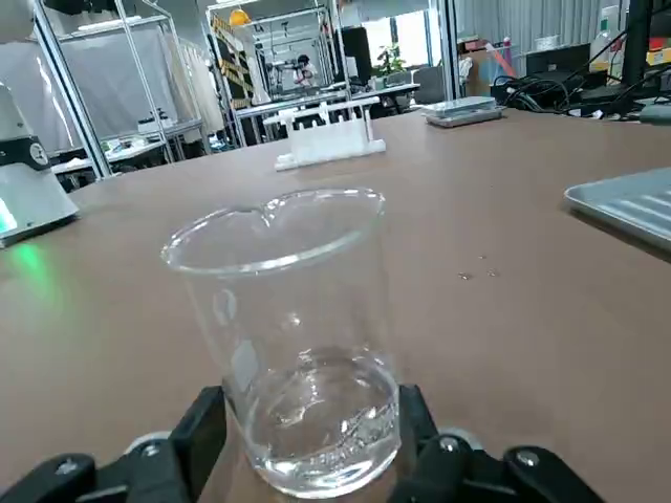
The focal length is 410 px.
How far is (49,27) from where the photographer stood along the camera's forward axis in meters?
1.13

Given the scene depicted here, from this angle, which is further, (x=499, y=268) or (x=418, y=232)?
(x=418, y=232)

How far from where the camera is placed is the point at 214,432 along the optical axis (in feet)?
0.43

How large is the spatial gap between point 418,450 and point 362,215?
0.267 ft

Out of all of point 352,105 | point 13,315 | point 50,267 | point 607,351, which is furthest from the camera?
point 352,105

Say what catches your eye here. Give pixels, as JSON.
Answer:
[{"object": "beaker", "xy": [288, 335]}]

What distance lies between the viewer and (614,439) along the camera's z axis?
0.15 m

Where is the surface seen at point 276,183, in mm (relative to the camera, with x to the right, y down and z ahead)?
(-104, -119, 698)

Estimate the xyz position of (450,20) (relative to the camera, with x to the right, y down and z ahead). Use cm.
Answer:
(33.7, -69.2, 119.7)

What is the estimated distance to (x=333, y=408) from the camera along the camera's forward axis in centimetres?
14.7

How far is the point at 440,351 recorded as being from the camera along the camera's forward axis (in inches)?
8.34

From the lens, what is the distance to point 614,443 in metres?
0.15

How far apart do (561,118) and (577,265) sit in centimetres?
61.1

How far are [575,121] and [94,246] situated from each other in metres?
0.80

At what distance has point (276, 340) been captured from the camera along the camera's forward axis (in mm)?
140

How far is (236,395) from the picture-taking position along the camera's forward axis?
14.6cm

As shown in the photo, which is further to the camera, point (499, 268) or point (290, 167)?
point (290, 167)

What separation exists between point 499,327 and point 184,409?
0.566 feet
